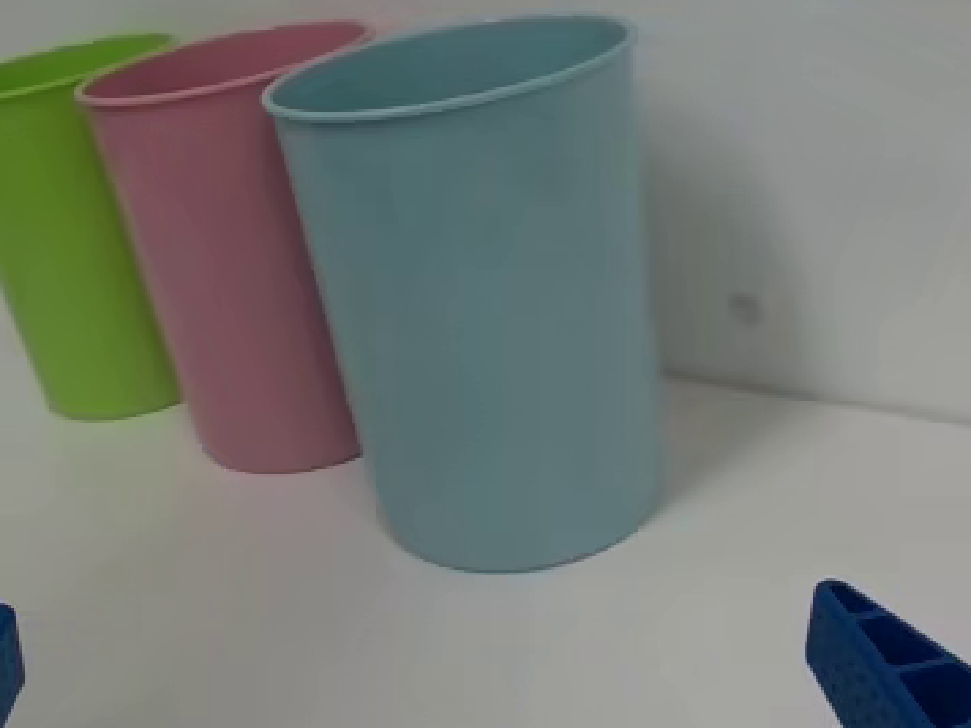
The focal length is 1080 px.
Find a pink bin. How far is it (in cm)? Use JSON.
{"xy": [203, 194], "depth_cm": 52.8}
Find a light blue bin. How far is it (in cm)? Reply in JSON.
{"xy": [481, 244], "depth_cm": 41.7}
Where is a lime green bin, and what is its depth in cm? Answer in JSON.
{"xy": [31, 178], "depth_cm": 64.7}
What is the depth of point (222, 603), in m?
0.515
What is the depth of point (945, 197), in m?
0.489
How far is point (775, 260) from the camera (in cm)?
55.7
